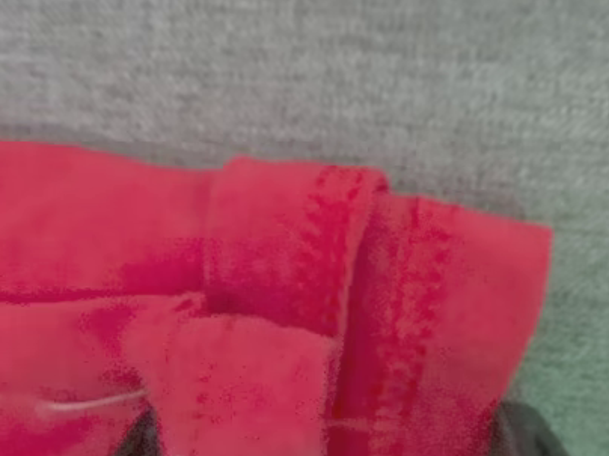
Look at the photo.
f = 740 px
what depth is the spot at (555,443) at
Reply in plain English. The camera is separated from the spot at (555,443) by 8.5 cm.
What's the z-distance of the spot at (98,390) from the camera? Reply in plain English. The range from the camera to the spot at (98,390) is 9.9 cm.
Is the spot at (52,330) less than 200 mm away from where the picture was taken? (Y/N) Y.
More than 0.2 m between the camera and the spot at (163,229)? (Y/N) N.
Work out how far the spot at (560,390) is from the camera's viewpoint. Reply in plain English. The spot at (560,390) sits 9.5 cm from the camera.
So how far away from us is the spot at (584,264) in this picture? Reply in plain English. The distance from the camera to the spot at (584,264) is 9.5 cm.
